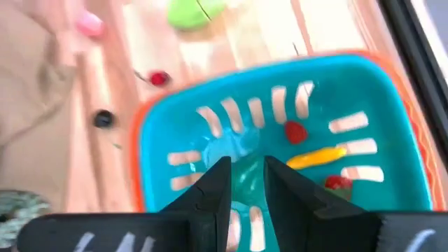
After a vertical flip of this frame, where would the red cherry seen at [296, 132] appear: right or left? right
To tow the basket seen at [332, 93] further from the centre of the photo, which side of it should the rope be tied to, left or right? right
